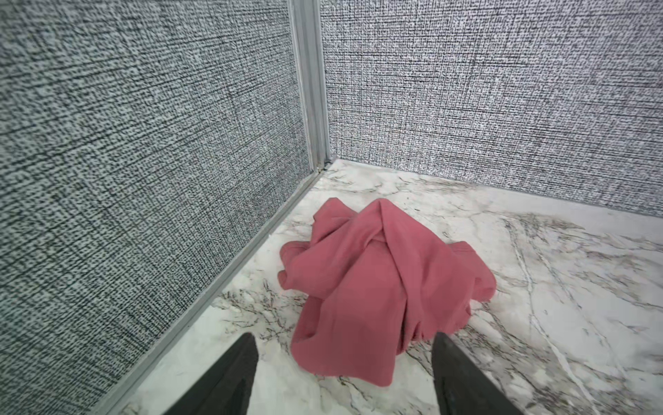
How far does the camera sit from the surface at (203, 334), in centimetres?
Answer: 25.4 cm
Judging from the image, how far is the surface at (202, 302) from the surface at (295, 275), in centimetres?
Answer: 18.2 cm
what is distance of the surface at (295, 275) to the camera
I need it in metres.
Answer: 0.251 m
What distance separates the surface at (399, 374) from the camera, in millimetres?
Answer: 221 mm
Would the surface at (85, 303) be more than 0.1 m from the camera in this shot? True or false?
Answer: True
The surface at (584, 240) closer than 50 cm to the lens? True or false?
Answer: True
